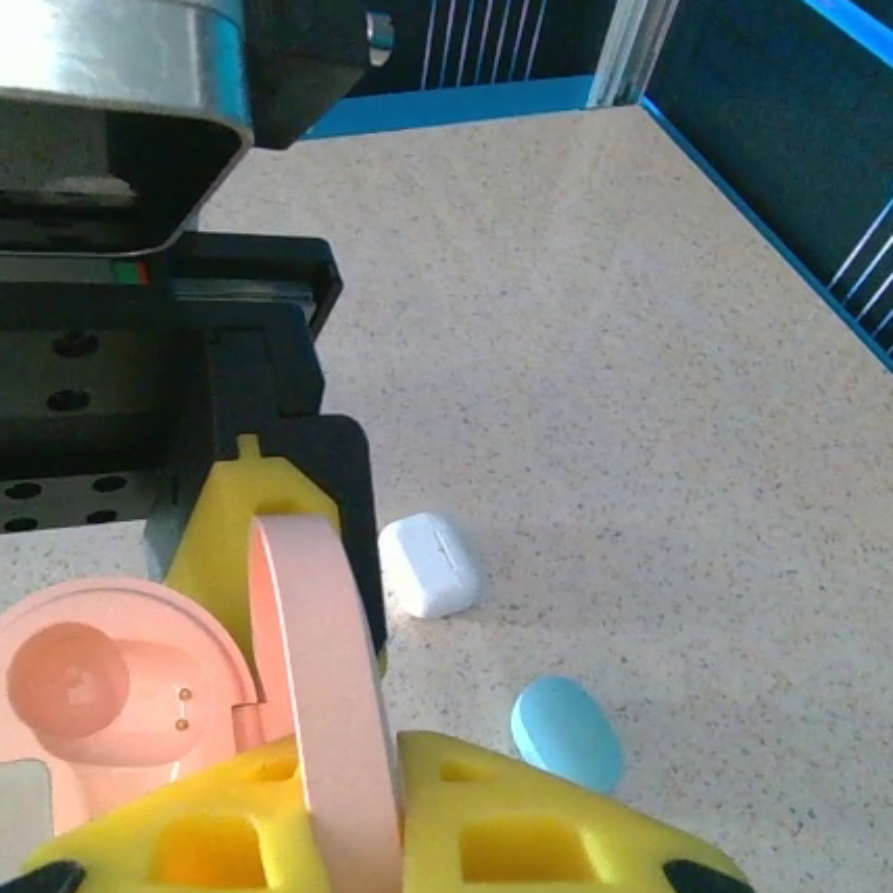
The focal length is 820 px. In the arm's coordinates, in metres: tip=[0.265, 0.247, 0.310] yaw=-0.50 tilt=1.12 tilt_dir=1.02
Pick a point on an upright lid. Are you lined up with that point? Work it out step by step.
Upright lid: pixel (320, 691)
Spot straight below the gripper: (369, 772)
Offset right in the picture ≈ -0.008 m
Offset up in the picture ≈ 0.000 m
Picture right, in the arm's axes = (cos(yaw), sin(yaw)) = (cos(-0.50), sin(-0.50)) = (0.878, -0.479)
Picture up, in the arm's axes = (-sin(yaw), cos(yaw)) = (0.479, 0.878)
Move = offset right × picture right + offset up × picture up = -0.008 × (0.878, -0.479) + 0.000 × (0.479, 0.878) = (-0.007, 0.004) m
New position = tip + move = (0.265, 0.247) + (-0.007, 0.004) = (0.258, 0.251) m
Distance to move = √((-0.007)² + 0.004²) = 0.008 m
Lined up (within 0.02 m)? 0.008 < 0.02, so yes
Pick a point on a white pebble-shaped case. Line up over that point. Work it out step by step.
White pebble-shaped case: pixel (428, 564)
Spot straight below the gripper: (369, 772)
Offset right in the picture ≈ 0.062 m
Offset up in the picture ≈ 0.198 m
Picture right, in the arm's axes = (cos(yaw), sin(yaw)) = (cos(-0.50), sin(-0.50)) = (0.878, -0.479)
Picture up, in the arm's axes = (-sin(yaw), cos(yaw)) = (0.479, 0.878)
Move = offset right × picture right + offset up × picture up = 0.062 × (0.878, -0.479) + 0.198 × (0.479, 0.878) = (0.149, 0.144) m
New position = tip + move = (0.265, 0.247) + (0.149, 0.144) = (0.414, 0.391) m
Distance to move = √(0.149² + 0.144²) = 0.207 m
Lined up already (within 0.02 m)? 0.207 ≥ 0.02, so no
